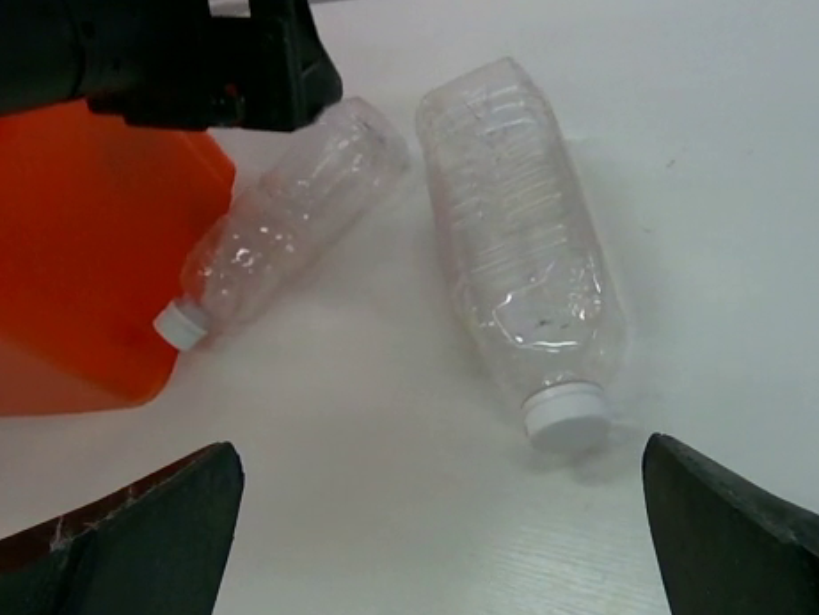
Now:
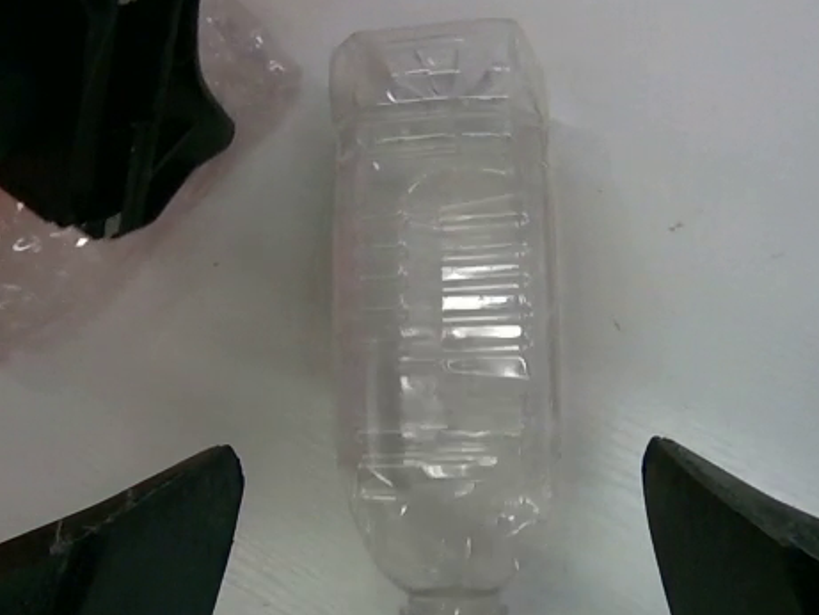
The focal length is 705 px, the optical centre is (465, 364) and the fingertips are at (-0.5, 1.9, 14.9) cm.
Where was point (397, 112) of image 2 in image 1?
[456, 123]
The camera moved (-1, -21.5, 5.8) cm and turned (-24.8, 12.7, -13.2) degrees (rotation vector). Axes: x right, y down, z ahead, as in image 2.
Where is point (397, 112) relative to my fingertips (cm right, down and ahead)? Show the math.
In image 1: (456, 123)
Lens distortion: small
Without the rotation = (456, 123) rotated by (24.8, -12.7, 13.2) degrees = (386, -334)
Parallax in y = -334 - 112 = -446 px
Pixels from centre = -334 - 364 = -698 px
Depth = (focal length · move down - pixels from centre · move ahead) / parallax = (705 · (-21.5) - (-698) · 5.8) / (-446) = (-15157.5 - (-4048.4)) / (-446) = -11109.1 / (-446) = 24.9 cm
Right of the camera = (x - centre x) · depth / focal length = (397 - 465) · 24.9 / 705 = -2.4 cm
Down from the camera = (y - centre y) · depth / focal length = (112 - 364) · 24.9 / 705 = -8.9 cm
Offset = (right, down, depth) - fingertips = (-2.4, -8.9, 24.9) - (-0.5, 1.9, 14.9) = (-1.9, -10.8, 10.0) cm
Between the fingers? no
